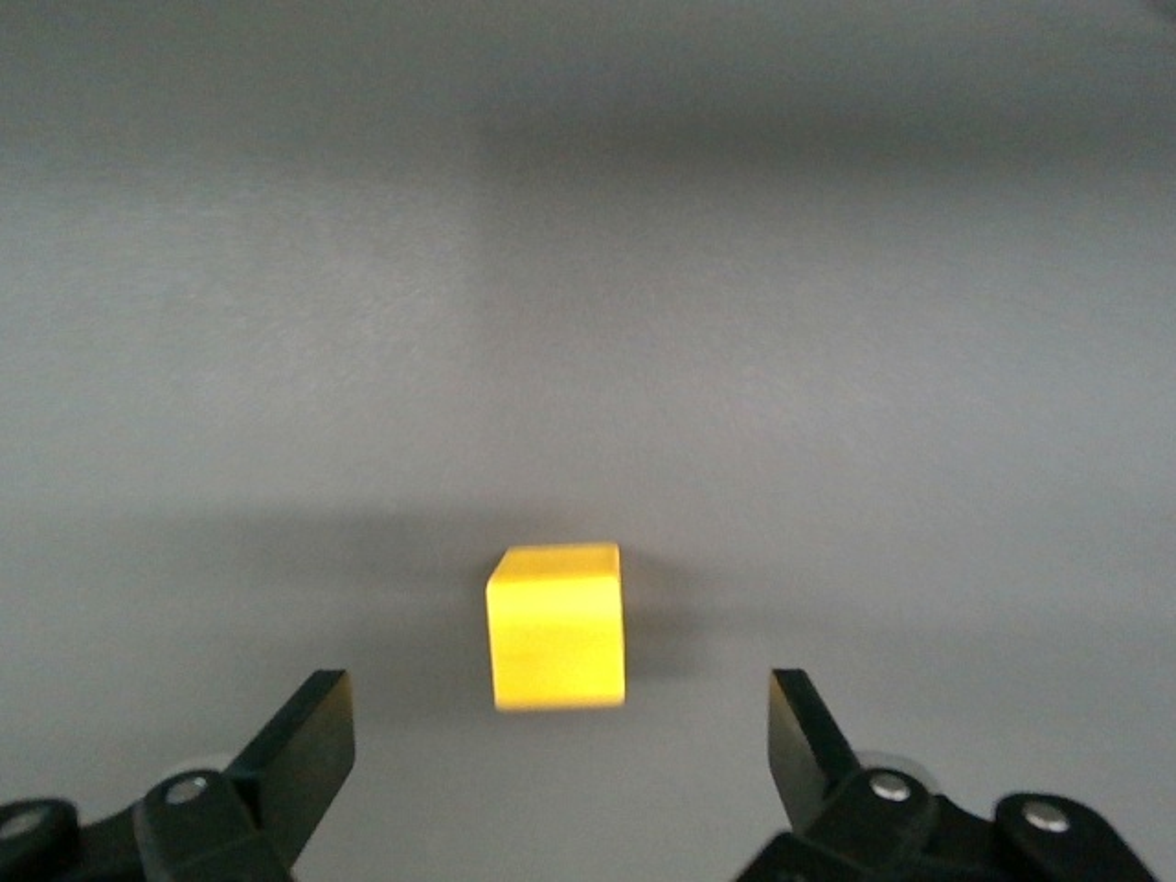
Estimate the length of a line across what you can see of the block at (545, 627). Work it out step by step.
Real size ≈ 4.9 cm
Edge pixels: (488, 630), (624, 624)
Apparent size = sqrt((624 - 488)^2 + (630 - 624)^2) = 136 px
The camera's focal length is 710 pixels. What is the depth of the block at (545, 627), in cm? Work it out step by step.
Depth = focal length * real size / apparent size = 710 * 4.9 / 136 = 25.6 cm
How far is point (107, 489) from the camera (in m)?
0.312
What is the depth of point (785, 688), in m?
0.138
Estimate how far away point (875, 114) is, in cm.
29.2
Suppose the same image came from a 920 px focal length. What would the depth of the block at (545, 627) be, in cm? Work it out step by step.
Depth = focal length * real size / apparent size = 920 * 4.9 / 136 = 33.1 cm
